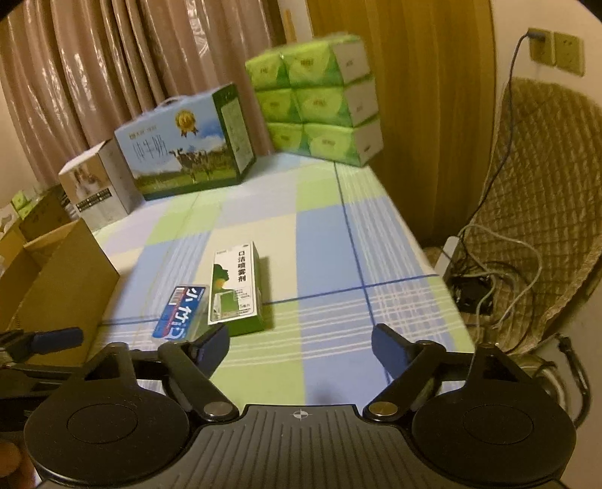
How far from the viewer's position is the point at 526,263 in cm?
53.2

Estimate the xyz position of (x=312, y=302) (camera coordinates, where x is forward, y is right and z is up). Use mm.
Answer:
(311, 14, -47)

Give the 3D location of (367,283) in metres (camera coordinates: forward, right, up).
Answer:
(0.316, 0.077, -0.026)

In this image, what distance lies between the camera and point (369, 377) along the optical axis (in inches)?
9.23

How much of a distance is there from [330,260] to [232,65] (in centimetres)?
128.9

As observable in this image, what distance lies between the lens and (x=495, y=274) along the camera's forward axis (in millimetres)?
623

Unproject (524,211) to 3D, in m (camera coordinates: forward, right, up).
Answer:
(0.513, 0.541, 0.118)

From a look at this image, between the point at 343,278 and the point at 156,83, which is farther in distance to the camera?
the point at 156,83

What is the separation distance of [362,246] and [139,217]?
503 mm

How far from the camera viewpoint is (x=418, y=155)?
676mm

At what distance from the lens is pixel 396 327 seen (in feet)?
0.875

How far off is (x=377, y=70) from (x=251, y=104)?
1.098ft

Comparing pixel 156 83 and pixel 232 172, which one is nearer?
pixel 232 172

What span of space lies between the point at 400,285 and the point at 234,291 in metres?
0.184

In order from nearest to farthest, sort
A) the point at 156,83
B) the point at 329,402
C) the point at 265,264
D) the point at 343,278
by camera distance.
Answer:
the point at 329,402 → the point at 343,278 → the point at 265,264 → the point at 156,83

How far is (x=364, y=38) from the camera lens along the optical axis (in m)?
0.468

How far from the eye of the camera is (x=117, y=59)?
931 mm

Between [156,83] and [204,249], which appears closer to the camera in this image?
[204,249]

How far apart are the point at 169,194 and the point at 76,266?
32.8 centimetres

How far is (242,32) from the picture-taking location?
1.025m

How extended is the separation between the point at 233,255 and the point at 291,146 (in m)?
0.375

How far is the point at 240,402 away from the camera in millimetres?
238

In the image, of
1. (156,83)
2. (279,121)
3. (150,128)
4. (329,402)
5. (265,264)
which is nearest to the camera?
(329,402)
